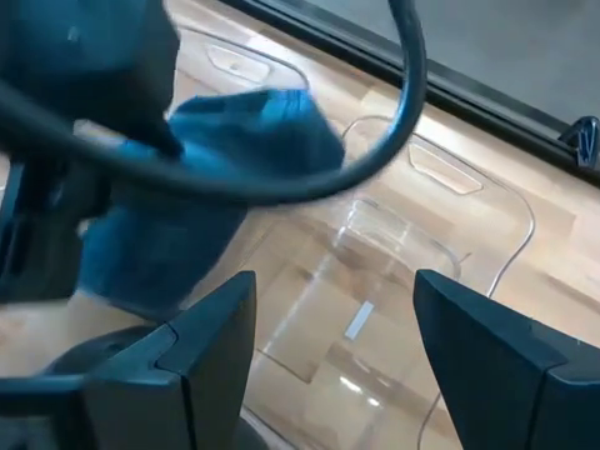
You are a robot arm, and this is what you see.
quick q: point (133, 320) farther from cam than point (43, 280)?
yes
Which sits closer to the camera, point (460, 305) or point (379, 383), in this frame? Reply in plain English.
Point (460, 305) is nearer the lens.
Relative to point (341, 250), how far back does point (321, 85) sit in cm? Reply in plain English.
11 centimetres, approximately.
